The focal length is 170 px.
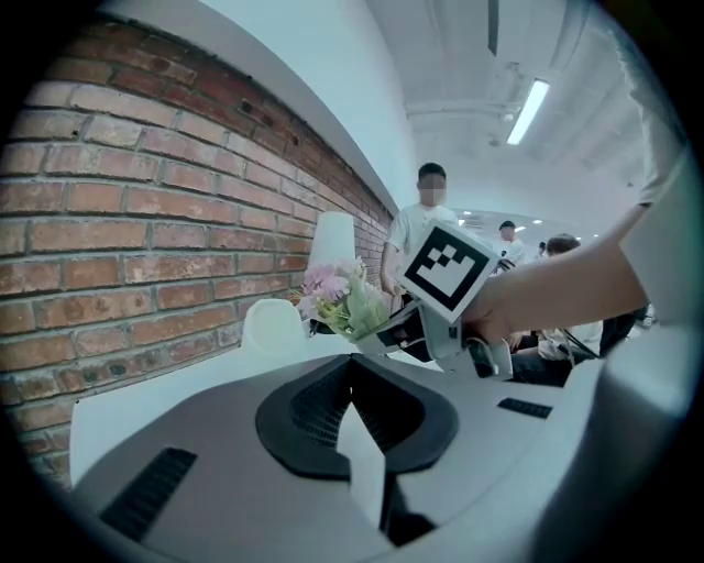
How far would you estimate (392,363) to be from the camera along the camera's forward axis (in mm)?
90

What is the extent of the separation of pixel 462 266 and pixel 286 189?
512 millimetres

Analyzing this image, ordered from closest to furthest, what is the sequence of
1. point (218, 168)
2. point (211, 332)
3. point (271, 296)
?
point (218, 168)
point (211, 332)
point (271, 296)

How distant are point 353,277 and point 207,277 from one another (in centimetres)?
31.9

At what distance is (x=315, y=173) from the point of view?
54.8cm

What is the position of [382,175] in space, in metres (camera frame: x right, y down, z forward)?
(0.171, -0.561, 0.811)

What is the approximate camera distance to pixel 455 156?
8.512 feet

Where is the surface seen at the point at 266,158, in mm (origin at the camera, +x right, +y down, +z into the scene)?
(-228, -325, 365)

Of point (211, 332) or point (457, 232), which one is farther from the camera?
point (211, 332)

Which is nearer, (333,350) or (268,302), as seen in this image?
(268,302)

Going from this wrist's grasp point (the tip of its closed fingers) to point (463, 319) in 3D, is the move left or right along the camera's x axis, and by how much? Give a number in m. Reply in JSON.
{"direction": "right", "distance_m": 0.094}

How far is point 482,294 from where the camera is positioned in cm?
11.9

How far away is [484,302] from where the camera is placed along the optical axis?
0.387 feet

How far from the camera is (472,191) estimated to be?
8.947 feet

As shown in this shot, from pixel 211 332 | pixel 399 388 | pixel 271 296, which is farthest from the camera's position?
pixel 271 296

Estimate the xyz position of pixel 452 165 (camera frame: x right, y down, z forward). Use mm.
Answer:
(2076, -2306, 2686)

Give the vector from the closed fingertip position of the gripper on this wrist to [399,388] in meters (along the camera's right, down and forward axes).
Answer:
(0.014, -0.003, -0.044)

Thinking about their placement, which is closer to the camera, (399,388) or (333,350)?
(399,388)

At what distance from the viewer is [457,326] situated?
0.373ft

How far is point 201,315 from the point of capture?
284mm

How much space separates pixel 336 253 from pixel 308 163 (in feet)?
1.156

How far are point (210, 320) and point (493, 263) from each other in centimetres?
47.8

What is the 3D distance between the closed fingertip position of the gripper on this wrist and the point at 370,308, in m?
0.112

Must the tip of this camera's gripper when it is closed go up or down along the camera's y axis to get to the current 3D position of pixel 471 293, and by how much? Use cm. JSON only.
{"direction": "up", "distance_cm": 4.2}

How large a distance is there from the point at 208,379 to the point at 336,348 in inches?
12.57

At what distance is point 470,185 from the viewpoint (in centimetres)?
269.7

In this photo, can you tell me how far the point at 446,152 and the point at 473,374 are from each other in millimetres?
3846
